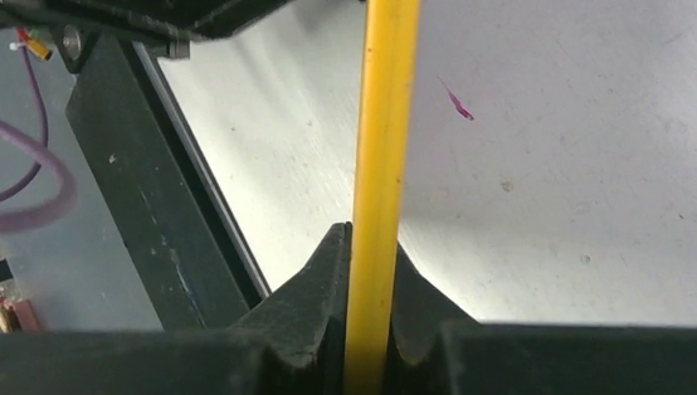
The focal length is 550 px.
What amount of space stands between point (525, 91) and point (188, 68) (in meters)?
0.248

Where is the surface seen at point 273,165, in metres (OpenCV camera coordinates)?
(-0.046, -0.020, 0.338)

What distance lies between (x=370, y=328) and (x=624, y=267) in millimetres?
165

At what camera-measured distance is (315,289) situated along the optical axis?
0.098 meters

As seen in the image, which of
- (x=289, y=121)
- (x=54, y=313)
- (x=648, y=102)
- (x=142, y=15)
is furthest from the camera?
(x=54, y=313)

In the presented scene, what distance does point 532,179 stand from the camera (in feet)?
0.736

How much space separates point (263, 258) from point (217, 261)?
5.2 cm

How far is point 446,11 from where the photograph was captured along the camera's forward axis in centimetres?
23.3

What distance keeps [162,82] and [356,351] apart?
1.239ft

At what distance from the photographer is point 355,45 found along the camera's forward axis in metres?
0.271

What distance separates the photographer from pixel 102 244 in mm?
545

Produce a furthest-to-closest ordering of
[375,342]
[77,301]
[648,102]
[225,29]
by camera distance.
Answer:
[77,301]
[225,29]
[648,102]
[375,342]

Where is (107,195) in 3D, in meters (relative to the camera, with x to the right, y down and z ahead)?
(-0.220, -0.002, 0.508)

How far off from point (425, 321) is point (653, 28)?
155 millimetres

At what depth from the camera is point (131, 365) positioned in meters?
0.033

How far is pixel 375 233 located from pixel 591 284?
174mm

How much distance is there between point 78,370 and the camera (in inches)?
1.31

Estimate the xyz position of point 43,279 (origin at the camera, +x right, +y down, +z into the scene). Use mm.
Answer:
(-384, 103, 706)

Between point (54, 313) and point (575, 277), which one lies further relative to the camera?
point (54, 313)

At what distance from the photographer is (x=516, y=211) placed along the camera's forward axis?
9.19 inches

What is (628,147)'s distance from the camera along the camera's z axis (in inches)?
7.69

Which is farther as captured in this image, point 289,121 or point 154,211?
point 154,211

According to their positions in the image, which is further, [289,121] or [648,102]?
[289,121]
